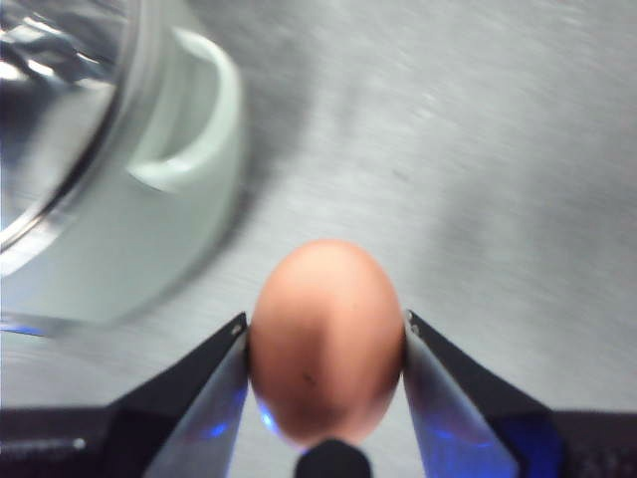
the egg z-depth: 10.5 cm
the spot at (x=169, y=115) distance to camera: 20.7 cm
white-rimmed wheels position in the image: not in the image
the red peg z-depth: not found
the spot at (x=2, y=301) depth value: 20.4 cm
